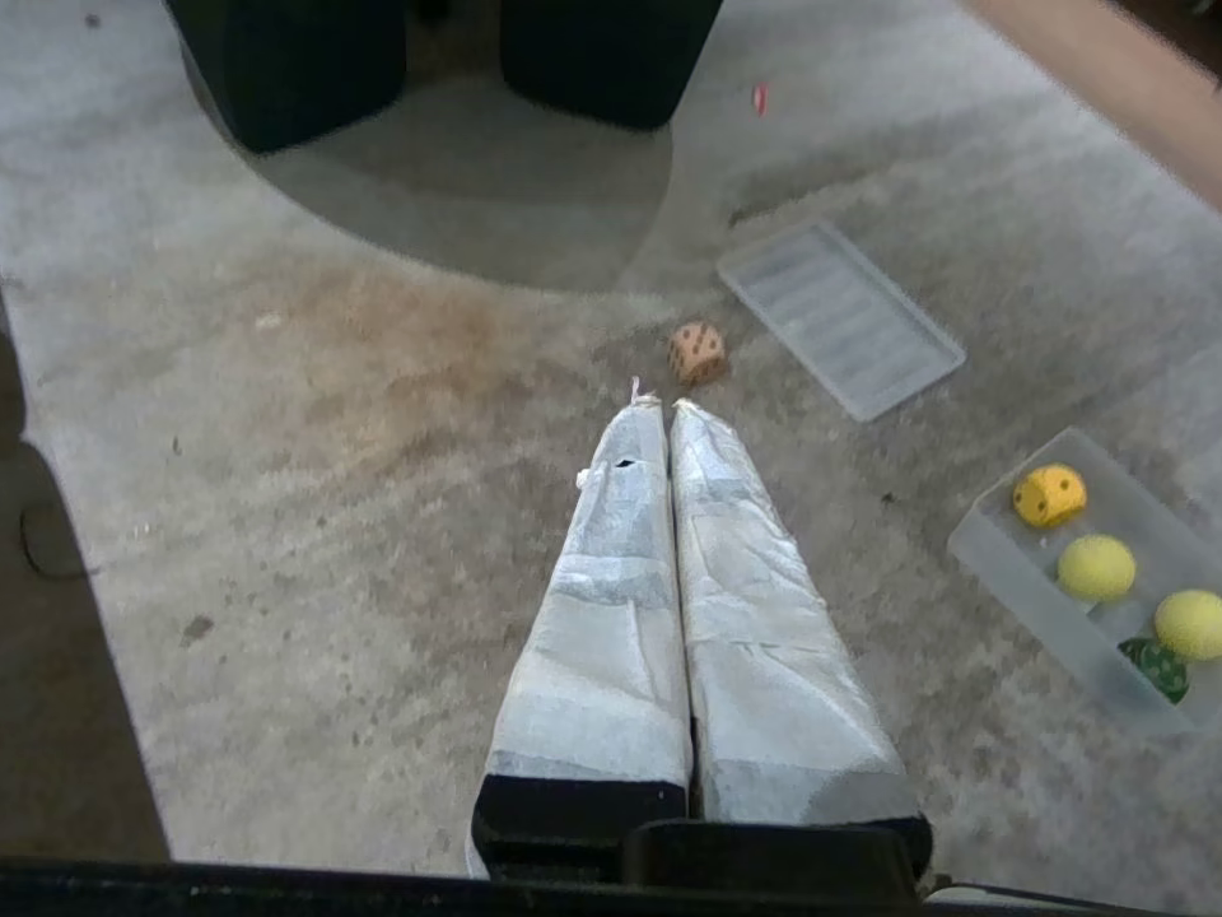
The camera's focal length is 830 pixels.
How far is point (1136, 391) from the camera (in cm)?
100.2
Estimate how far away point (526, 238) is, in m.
1.007
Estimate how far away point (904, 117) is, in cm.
124.2
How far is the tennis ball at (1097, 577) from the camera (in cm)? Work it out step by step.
Physical size: about 6.5 cm
Opposite edges: (1097, 535), (1097, 601)
Apparent size = 601 - 535 = 66 px
Distance from the camera = focal length * physical size / apparent size = 830 * 6.5 / 66 = 81.7 cm
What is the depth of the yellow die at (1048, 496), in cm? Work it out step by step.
Physical size: about 6.9 cm
Opposite edges: (1020, 514), (1080, 476)
Apparent size = sqrt((1080 - 1020)^2 + (514 - 476)^2) = 71 px
Distance from the camera = focal length * physical size / apparent size = 830 * 6.9 / 71 = 80.7 cm
